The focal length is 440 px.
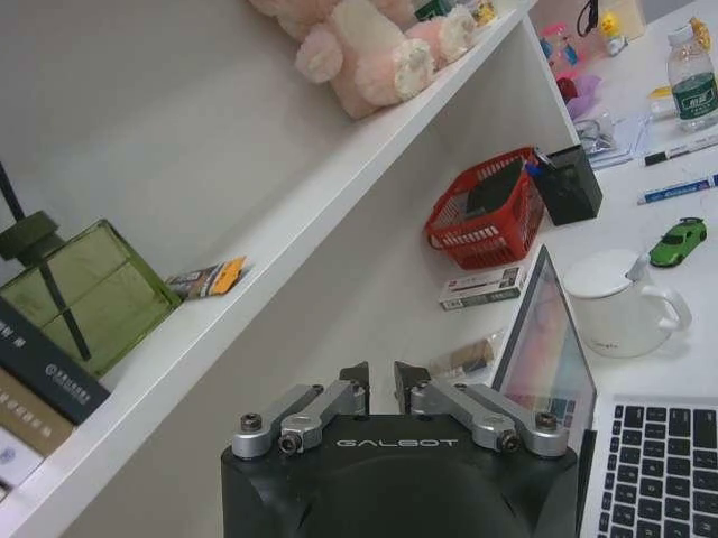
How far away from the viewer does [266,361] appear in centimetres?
56.3

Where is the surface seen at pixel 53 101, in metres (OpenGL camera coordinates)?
(-0.308, 0.175, -0.438)

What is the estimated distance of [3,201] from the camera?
1.304 ft

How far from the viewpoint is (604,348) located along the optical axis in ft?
1.650

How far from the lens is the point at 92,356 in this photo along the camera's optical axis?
0.321 m

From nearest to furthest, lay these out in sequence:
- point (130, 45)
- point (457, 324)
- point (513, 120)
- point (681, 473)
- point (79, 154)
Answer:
1. point (681, 473)
2. point (79, 154)
3. point (130, 45)
4. point (457, 324)
5. point (513, 120)

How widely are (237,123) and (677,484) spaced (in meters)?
0.611

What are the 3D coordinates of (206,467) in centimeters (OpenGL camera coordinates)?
(-17.1, -21.4, -48.8)

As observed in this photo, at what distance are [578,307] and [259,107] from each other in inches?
19.22

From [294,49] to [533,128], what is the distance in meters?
0.464

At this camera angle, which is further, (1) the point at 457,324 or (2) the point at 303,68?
(1) the point at 457,324

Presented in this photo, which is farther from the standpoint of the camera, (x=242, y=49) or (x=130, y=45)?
(x=242, y=49)

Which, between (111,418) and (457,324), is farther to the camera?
(457,324)

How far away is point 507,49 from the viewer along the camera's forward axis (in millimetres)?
768

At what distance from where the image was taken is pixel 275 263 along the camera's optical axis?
12.16 inches

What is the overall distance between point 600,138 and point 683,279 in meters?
0.459

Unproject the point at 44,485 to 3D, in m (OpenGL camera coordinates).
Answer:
(-0.155, -0.103, -0.215)

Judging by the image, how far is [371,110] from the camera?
65.9cm

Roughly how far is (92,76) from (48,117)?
0.069 meters

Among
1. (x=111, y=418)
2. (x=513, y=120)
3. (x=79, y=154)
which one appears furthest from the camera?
(x=513, y=120)

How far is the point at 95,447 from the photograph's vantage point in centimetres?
21.8

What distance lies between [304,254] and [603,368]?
0.385 m

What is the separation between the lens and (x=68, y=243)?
320mm
